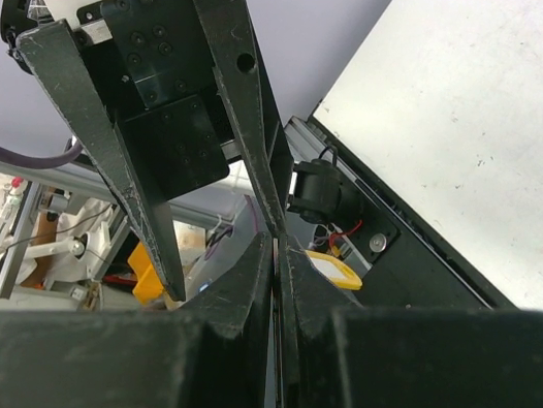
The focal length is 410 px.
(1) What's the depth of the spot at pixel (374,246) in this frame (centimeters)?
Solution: 62.6 centimetres
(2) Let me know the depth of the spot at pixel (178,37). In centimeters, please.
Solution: 17.9 centimetres
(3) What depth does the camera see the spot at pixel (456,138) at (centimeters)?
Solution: 57.2 centimetres
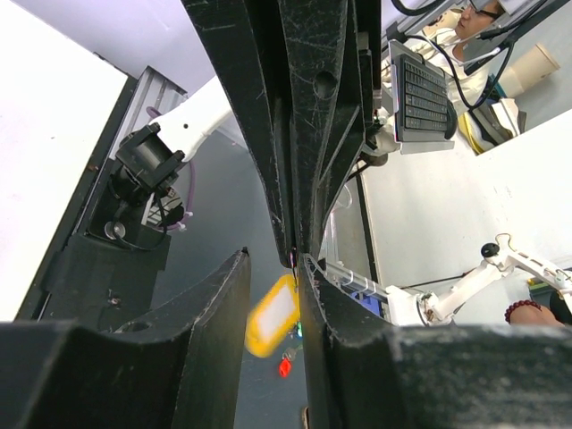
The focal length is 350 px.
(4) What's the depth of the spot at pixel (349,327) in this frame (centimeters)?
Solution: 7.3 centimetres
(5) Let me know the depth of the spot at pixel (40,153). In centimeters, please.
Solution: 49.8 centimetres
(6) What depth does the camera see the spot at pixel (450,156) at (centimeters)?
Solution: 250.3 centimetres
